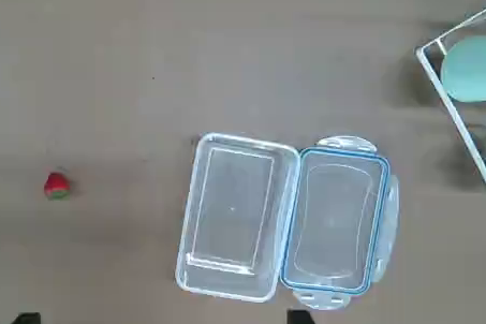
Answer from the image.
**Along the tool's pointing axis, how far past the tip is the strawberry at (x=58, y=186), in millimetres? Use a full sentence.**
Measured along the approach axis, the fingertips are short of the strawberry at (x=58, y=186) by 404 mm.

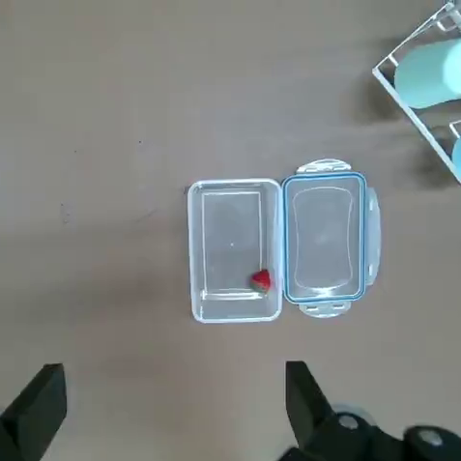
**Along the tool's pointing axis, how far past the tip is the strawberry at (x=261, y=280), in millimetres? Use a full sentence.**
Measured along the approach axis, the fingertips are short of the strawberry at (x=261, y=280) by 424 mm.

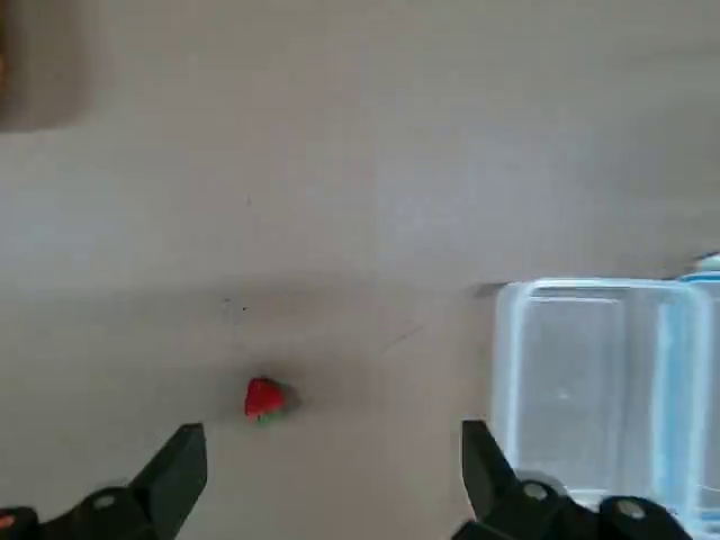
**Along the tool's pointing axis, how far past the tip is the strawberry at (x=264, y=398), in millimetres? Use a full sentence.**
Measured along the approach axis, the fingertips are short of the strawberry at (x=264, y=398) by 175 mm.

